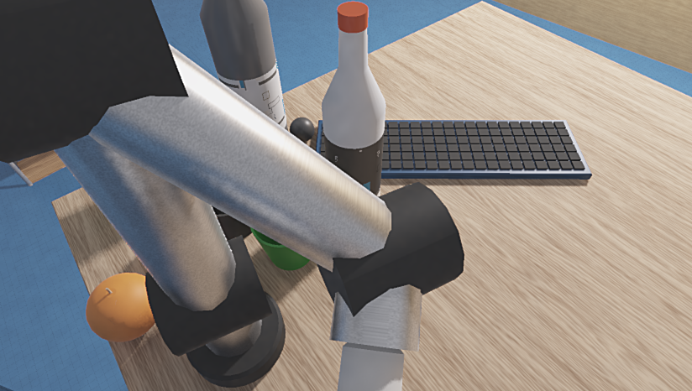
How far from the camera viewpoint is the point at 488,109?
763mm

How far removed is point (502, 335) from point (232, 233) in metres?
0.372

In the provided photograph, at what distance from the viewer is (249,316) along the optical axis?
38.4 centimetres

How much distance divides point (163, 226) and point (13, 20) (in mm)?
141

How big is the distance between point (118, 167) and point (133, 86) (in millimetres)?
57

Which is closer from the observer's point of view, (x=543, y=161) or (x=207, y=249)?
(x=207, y=249)

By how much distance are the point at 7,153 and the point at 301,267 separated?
39.9 cm

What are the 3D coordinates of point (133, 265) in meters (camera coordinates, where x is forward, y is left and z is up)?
(0.569, 0.292, -0.097)

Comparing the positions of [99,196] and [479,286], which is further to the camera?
[479,286]

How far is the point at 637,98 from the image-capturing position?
2.538 feet

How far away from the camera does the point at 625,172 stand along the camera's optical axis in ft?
2.159

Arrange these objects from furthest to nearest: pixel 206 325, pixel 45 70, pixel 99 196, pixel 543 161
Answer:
pixel 543 161 → pixel 206 325 → pixel 99 196 → pixel 45 70

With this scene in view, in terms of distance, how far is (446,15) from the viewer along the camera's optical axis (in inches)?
104.51

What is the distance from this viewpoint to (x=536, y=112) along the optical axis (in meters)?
0.754

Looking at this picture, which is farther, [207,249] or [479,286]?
[479,286]

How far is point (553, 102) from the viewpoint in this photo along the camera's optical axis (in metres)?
0.771

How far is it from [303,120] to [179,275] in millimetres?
422

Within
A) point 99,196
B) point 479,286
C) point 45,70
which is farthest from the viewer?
point 479,286

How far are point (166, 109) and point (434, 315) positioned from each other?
41.6 centimetres

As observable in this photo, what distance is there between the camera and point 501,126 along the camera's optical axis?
708 millimetres

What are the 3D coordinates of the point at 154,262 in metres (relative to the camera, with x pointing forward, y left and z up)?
(0.300, 0.139, -0.048)

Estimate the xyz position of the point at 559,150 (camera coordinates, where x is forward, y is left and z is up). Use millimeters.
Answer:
(668, -345, 73)

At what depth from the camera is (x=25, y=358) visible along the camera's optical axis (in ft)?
4.347
